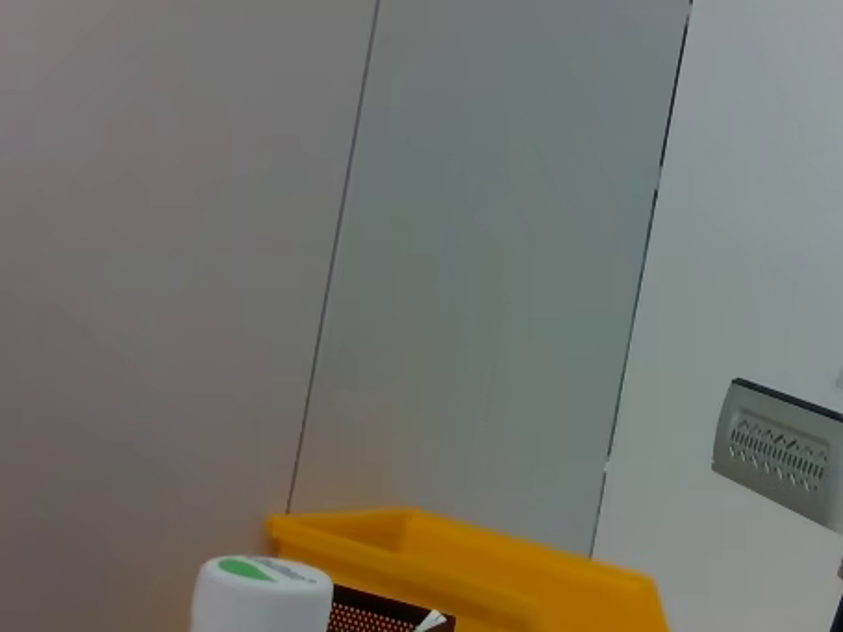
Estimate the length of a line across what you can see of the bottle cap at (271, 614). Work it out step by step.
True span: about 3.0 cm
Endpoints: (193, 600), (326, 624)
Span in pixels = sqrt((326 - 193)^2 + (624 - 600)^2) = 135 px
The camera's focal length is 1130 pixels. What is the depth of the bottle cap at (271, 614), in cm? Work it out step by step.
Depth = focal length * true span / span in pixels = 1130 * 3.0 / 135 = 25.1 cm
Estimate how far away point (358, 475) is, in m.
0.708
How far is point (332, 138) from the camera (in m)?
0.626
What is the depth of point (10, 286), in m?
0.482
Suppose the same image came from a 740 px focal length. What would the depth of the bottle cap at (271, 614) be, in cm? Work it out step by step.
Depth = focal length * true span / span in pixels = 740 * 3.0 / 135 = 16.4 cm
